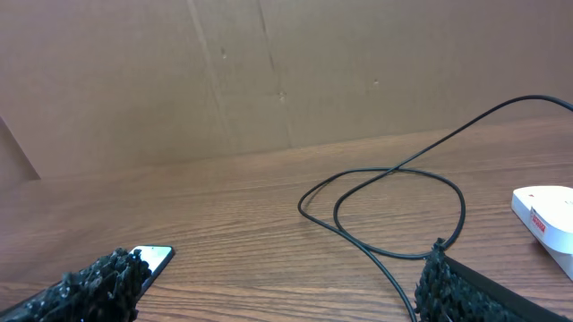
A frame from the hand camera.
The estimated depth of point x=270, y=116 from the camera is 0.642 m.
The offset in depth of point x=162, y=226 relative to point x=98, y=286 is 0.415 m.
Between point x=310, y=271 and point x=376, y=297, the one lying at greater depth is point x=310, y=271.
The image puts point x=21, y=116 at a depth of 0.803 m.
Point x=98, y=286 and point x=310, y=271 are 0.284 m apart.
Point x=26, y=286 is at a depth of 0.426 m.
